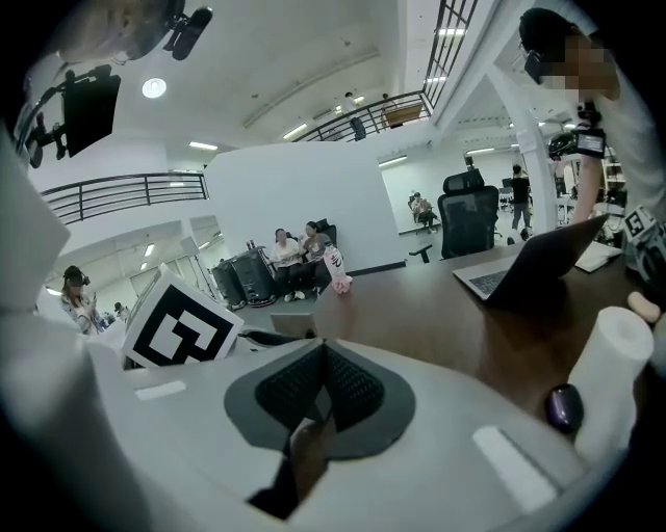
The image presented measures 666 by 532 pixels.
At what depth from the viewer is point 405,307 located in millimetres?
394

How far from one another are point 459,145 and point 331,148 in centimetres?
409.2

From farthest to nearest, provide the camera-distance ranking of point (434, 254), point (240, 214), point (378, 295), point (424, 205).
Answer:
point (424, 205) → point (240, 214) → point (434, 254) → point (378, 295)

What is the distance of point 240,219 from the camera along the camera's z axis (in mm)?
3055

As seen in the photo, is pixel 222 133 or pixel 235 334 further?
pixel 222 133

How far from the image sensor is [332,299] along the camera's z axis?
584mm

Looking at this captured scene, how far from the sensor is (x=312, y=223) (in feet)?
8.369

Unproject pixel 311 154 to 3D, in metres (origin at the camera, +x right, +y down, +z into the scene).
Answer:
(-0.310, -1.788, 2.305)

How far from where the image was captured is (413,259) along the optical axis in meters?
2.596

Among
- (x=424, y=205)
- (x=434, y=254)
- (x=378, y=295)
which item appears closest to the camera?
(x=378, y=295)

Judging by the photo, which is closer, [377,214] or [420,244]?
[377,214]

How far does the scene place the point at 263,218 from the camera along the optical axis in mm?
2890

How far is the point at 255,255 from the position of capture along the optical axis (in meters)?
2.651

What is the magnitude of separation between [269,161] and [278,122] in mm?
4442

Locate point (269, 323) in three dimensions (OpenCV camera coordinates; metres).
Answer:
(-0.833, 0.843, 1.975)

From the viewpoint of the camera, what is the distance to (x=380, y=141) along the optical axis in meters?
3.087

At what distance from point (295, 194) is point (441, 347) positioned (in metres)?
2.833

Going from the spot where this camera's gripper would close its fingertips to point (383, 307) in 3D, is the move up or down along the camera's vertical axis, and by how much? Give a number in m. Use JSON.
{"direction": "down", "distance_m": 0.078}

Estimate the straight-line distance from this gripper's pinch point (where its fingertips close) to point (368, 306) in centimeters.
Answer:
38.7

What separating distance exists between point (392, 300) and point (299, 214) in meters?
2.542

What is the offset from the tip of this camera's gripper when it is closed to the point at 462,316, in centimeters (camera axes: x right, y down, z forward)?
(29.9, 6.8, 17.1)

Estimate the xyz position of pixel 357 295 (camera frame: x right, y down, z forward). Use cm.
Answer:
(9.7, 12.2, 55.3)

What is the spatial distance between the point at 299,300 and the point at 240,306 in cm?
150.5

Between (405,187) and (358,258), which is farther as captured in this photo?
(405,187)

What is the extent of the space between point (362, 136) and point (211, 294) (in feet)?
16.879

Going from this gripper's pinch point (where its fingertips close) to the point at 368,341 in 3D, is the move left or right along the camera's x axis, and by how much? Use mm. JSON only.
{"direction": "right", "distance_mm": 92}

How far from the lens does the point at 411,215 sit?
4179mm
